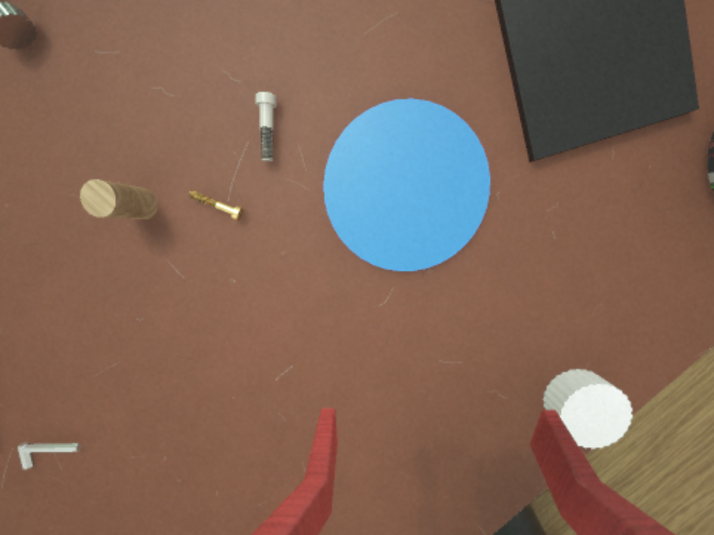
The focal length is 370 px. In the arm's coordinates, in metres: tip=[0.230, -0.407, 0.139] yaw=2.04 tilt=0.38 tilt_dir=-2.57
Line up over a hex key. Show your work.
Hex key: pixel (43, 448)
Where the gripper would land: (411, 331)
Offset right in the picture: about -0.275 m
Offset up in the picture: about -0.093 m
Picture right, in the arm's axes = (cos(yaw), sin(yaw)) = (cos(2.04), sin(2.04)) = (-0.452, 0.892)
Picture up, in the arm's axes = (-sin(yaw), cos(yaw)) = (-0.892, -0.452)
Move = offset right * picture right + offset up * picture up = -0.275 * (-0.452, 0.892) + (-0.093) * (-0.892, -0.452) = (0.207, -0.203) m
Goal = tip + move = (0.230, -0.407) + (0.207, -0.203) = (0.437, -0.610) m
Length of the move = sqrt(0.207^2 + (-0.203)^2) = 0.290 m
Lined up before the move (within 0.02 m)? 0.290 >= 0.02, so no
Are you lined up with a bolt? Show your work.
Bolt: pixel (218, 205)
Where the gripper would land: (411, 331)
Offset right in the picture: about -0.126 m
Offset up in the picture: about 0.085 m
Picture right, in the arm's axes = (cos(yaw), sin(yaw)) = (cos(2.04), sin(2.04)) = (-0.452, 0.892)
Picture up, in the arm's axes = (-sin(yaw), cos(yaw)) = (-0.892, -0.452)
Move = offset right * picture right + offset up * picture up = -0.126 * (-0.452, 0.892) + 0.085 * (-0.892, -0.452) = (-0.019, -0.151) m
Goal = tip + move = (0.230, -0.407) + (-0.019, -0.151) = (0.211, -0.558) m
Length of the move = sqrt((-0.019)^2 + (-0.151)^2) = 0.152 m
Lined up (within 0.02 m)? 0.152 >= 0.02, so no
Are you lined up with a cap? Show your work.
Cap: pixel (588, 408)
Where the gripper would land: (411, 331)
Offset right in the picture: about 0.110 m
Offset up in the picture: about -0.041 m
Picture right, in the arm's axes = (cos(yaw), sin(yaw)) = (cos(2.04), sin(2.04)) = (-0.452, 0.892)
Picture up, in the arm's axes = (-sin(yaw), cos(yaw)) = (-0.892, -0.452)
Move = offset right * picture right + offset up * picture up = 0.110 * (-0.452, 0.892) + (-0.041) * (-0.892, -0.452) = (-0.013, 0.117) m
Goal = tip + move = (0.230, -0.407) + (-0.013, 0.117) = (0.217, -0.290) m
Length of the move = sqrt((-0.013)^2 + 0.117^2) = 0.118 m
Lined up (within 0.02 m)? 0.118 >= 0.02, so no
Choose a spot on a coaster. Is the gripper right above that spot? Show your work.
Coaster: pixel (406, 184)
Where the gripper would land: (411, 331)
Offset right in the picture: about -0.006 m
Offset up in the picture: about 0.097 m
Picture right, in the arm's axes = (cos(yaw), sin(yaw)) = (cos(2.04), sin(2.04)) = (-0.452, 0.892)
Picture up, in the arm's axes = (-sin(yaw), cos(yaw)) = (-0.892, -0.452)
Move = offset right * picture right + offset up * picture up = -0.006 * (-0.452, 0.892) + 0.097 * (-0.892, -0.452) = (-0.084, -0.049) m
Goal = tip + move = (0.230, -0.407) + (-0.084, -0.049) = (0.146, -0.456) m
Length of the move = sqrt((-0.084)^2 + (-0.049)^2) = 0.097 m
Lined up (within 0.02 m)? 0.097 >= 0.02, so no
